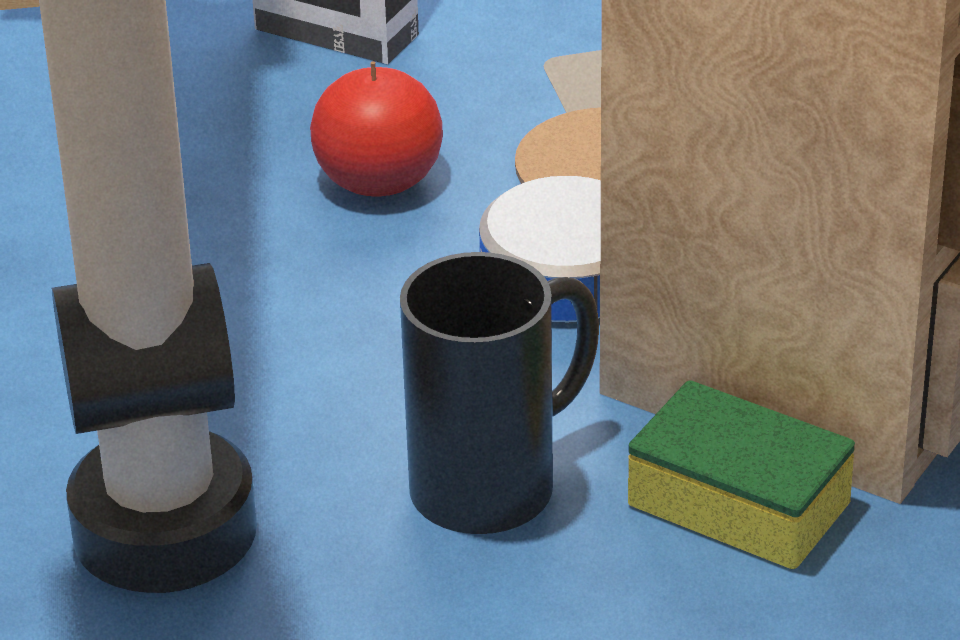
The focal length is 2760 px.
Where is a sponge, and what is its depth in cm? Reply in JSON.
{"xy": [740, 473], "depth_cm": 119.8}
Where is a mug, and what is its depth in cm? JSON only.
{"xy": [486, 387], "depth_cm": 117.6}
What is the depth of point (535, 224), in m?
1.353
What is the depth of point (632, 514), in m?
1.234
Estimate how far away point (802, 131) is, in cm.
115.2
